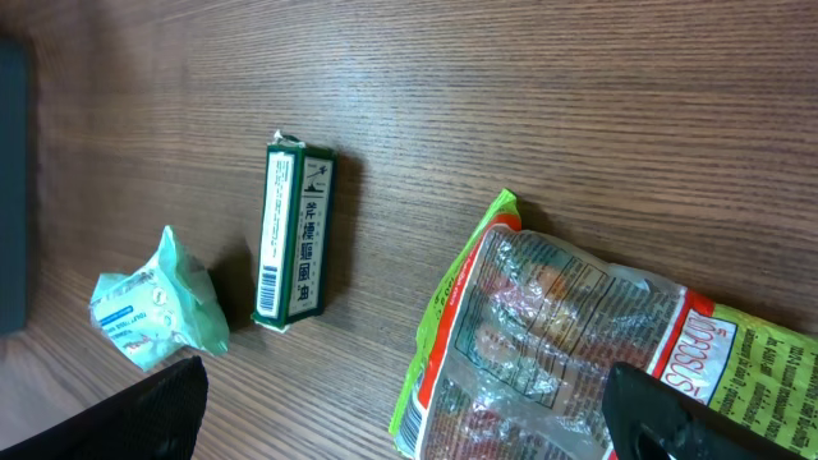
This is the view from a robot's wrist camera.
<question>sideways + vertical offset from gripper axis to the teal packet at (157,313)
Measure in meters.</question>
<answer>left by 0.150 / down by 0.078</answer>
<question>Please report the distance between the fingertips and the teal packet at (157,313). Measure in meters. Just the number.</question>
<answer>0.214</answer>
